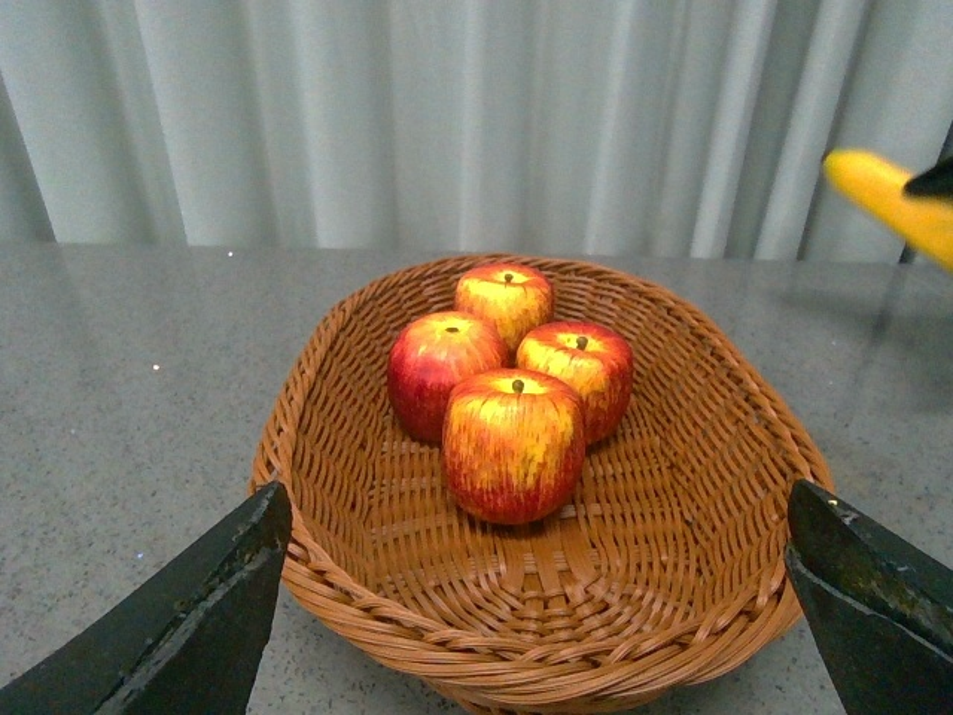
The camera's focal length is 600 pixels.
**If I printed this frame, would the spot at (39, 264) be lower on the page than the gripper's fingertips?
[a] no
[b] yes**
[a]

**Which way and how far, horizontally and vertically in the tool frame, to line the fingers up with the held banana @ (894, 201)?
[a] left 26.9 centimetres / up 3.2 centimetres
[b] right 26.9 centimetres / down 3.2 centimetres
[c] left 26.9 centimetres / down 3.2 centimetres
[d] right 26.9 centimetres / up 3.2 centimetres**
[b]

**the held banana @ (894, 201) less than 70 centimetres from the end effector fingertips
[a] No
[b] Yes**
[b]

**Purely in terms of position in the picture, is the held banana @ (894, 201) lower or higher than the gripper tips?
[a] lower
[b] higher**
[b]

